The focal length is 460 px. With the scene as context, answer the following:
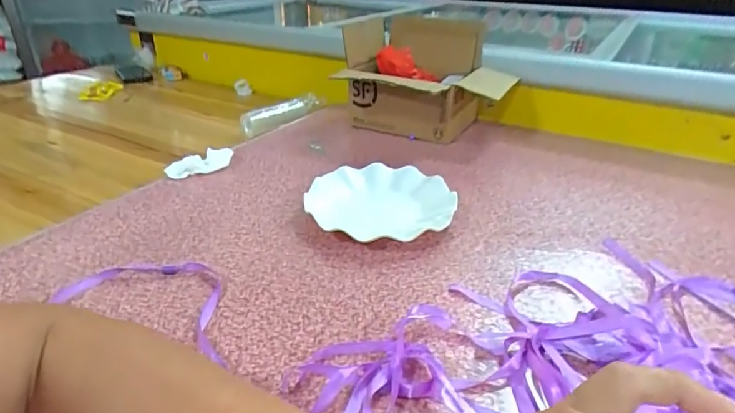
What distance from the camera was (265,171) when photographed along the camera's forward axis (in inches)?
27.82

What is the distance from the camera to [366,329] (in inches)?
16.19

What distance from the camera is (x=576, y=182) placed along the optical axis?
647 millimetres

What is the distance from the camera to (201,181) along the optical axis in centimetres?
67.1

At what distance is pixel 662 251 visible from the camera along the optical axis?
0.509m

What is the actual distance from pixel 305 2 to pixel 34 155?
1.489 metres

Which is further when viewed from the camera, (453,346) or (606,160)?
(606,160)

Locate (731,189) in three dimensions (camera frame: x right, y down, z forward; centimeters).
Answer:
(50.3, -2.4, 64.0)

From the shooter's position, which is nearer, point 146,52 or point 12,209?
point 12,209

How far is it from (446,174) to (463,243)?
7.02 inches

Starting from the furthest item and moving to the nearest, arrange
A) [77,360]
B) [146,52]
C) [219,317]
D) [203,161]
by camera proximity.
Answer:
[146,52] → [203,161] → [219,317] → [77,360]

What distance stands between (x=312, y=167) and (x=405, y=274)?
293mm

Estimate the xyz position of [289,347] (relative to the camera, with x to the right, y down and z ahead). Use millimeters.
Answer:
(-67, 120, 393)

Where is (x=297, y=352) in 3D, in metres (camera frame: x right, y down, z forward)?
(-0.059, 0.122, 0.387)

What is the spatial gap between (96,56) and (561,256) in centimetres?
242.6

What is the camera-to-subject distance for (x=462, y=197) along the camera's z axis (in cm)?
61.5

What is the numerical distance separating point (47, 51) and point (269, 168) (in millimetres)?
2072

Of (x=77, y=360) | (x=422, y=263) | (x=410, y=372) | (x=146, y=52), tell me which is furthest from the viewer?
(x=146, y=52)

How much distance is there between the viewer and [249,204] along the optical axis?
60.8cm

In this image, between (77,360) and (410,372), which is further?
(410,372)

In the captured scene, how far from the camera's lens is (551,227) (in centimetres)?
55.2

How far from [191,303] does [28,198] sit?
0.423m

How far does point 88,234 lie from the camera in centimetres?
53.7
